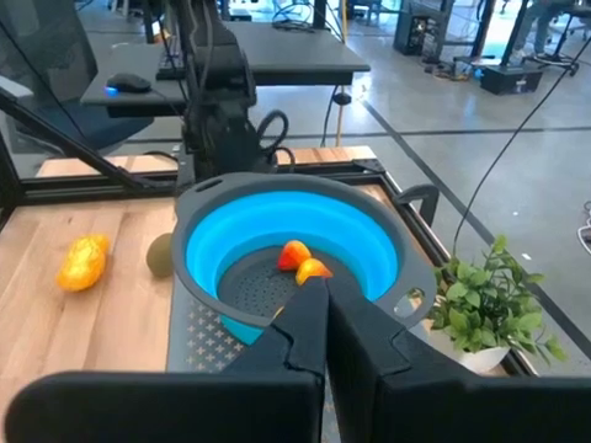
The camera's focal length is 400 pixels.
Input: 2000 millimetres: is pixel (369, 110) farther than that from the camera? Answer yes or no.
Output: yes
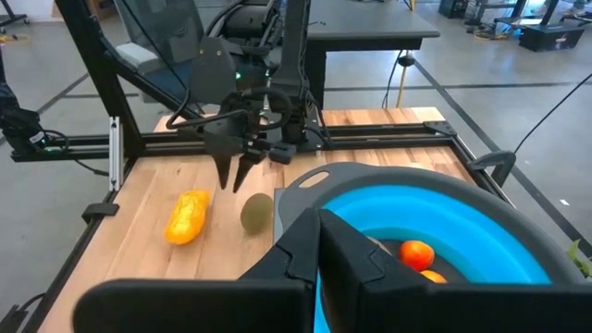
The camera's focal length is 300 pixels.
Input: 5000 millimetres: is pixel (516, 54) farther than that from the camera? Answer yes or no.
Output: no
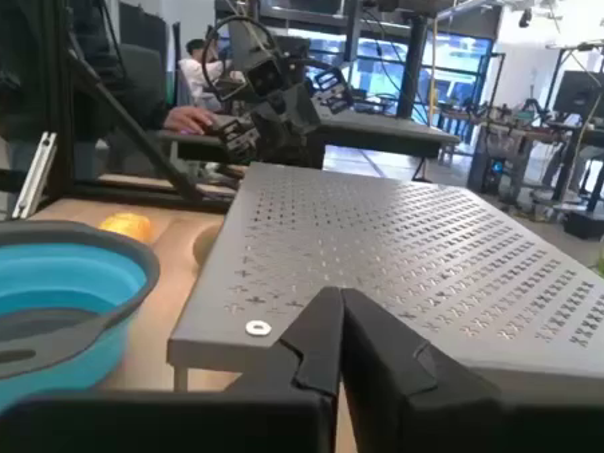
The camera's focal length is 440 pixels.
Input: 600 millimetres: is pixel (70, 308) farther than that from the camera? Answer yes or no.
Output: no
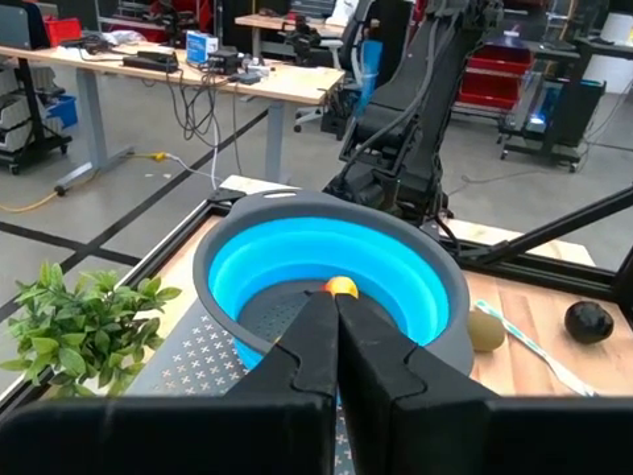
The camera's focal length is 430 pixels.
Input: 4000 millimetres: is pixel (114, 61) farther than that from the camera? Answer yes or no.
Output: no
